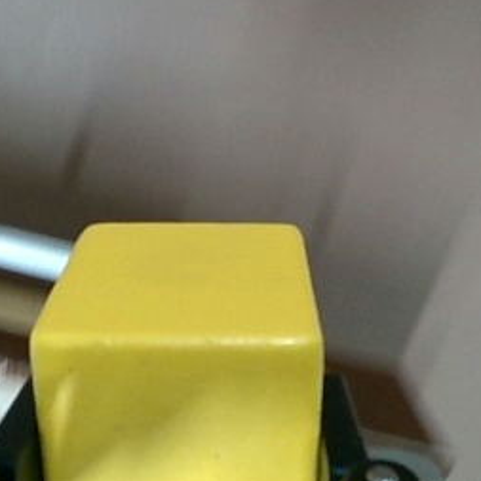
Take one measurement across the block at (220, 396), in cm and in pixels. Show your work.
True size ≈ 5.5 cm
Endpoints: (35, 396), (322, 396)
Apparent size = 322 - 35 = 287 px
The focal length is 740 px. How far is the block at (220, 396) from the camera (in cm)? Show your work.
Depth = focal length · true size / apparent size = 740 · 5.5 / 287 = 14.2 cm
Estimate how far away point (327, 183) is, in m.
0.495
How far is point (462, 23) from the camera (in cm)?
46.6
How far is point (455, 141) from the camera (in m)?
0.493
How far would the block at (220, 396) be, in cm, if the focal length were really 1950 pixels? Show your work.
Depth = focal length · true size / apparent size = 1950 · 5.5 / 287 = 37.4 cm
